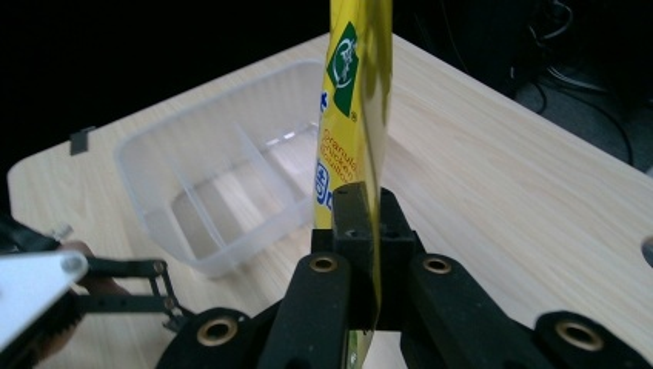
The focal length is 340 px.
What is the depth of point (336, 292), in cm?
6.3
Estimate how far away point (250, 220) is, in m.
0.361
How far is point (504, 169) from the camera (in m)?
0.381
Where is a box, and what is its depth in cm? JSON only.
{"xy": [216, 166], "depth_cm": 39.5}
